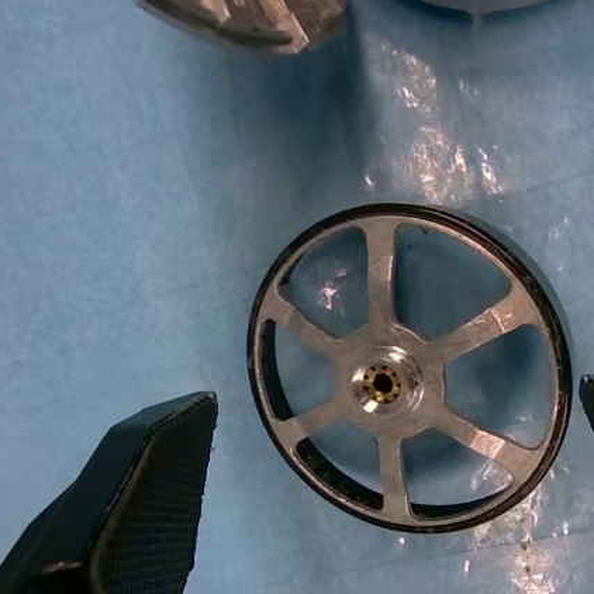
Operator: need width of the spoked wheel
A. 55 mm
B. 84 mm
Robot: B
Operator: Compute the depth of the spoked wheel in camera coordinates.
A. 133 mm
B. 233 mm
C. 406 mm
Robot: A
